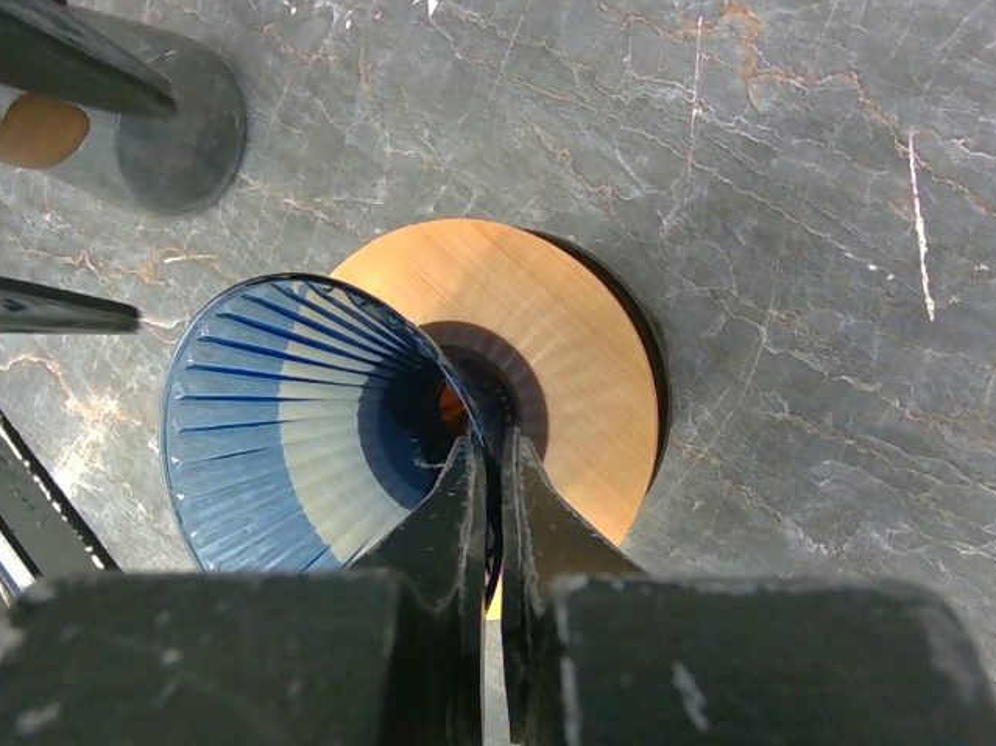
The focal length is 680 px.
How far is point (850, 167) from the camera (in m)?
0.248
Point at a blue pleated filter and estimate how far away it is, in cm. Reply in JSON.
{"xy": [307, 438], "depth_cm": 18.5}
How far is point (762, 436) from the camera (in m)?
0.263
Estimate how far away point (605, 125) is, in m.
0.275
